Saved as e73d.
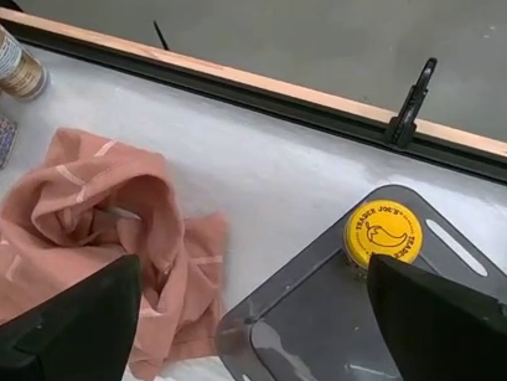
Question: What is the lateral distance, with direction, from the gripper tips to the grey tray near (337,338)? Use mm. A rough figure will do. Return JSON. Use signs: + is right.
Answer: {"right_mm": 94}

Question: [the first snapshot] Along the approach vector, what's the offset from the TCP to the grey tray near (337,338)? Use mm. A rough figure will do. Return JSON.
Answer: {"value_mm": 203}

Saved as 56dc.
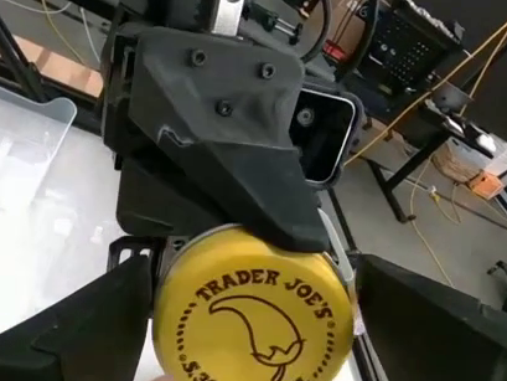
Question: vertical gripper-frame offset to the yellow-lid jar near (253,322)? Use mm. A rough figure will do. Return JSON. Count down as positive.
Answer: {"down_mm": 3}

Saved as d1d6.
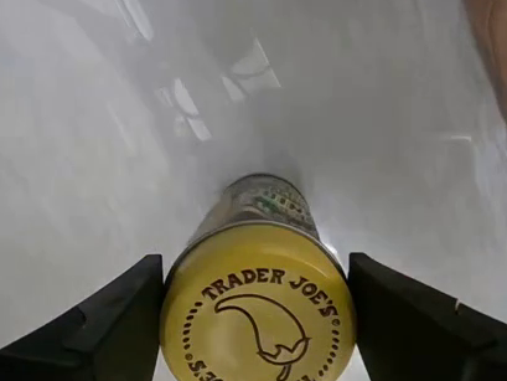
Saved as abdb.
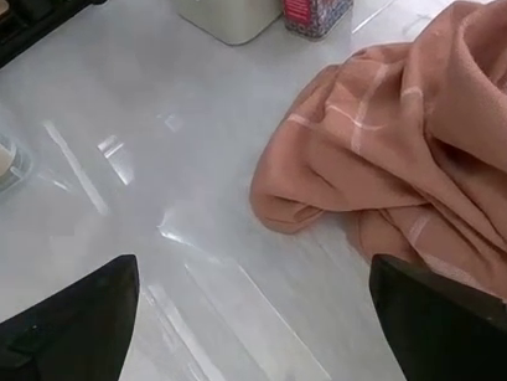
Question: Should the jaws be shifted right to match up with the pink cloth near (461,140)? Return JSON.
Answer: {"value": true}

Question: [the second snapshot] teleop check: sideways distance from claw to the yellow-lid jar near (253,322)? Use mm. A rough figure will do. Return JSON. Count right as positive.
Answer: {"right_mm": -3}

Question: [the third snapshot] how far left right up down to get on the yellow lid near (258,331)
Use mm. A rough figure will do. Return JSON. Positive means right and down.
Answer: {"right_mm": -2, "down_mm": 7}

